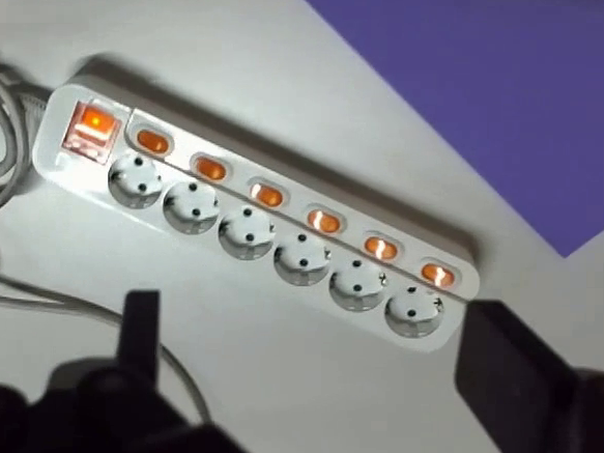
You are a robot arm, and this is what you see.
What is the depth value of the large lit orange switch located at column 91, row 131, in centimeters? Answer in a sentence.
The estimated depth of the large lit orange switch located at column 91, row 131 from the camera is 49.5 cm.

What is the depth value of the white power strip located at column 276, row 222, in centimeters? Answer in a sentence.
The estimated depth of the white power strip located at column 276, row 222 from the camera is 51.5 cm.

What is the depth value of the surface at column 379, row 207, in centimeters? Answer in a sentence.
The estimated depth of the surface at column 379, row 207 from the camera is 54.7 cm.

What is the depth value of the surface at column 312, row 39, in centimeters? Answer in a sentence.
The estimated depth of the surface at column 312, row 39 from the camera is 50.9 cm.

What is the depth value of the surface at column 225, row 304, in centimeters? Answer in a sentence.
The estimated depth of the surface at column 225, row 304 from the camera is 58.2 cm.

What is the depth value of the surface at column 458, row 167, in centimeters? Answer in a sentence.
The estimated depth of the surface at column 458, row 167 from the camera is 53.8 cm.

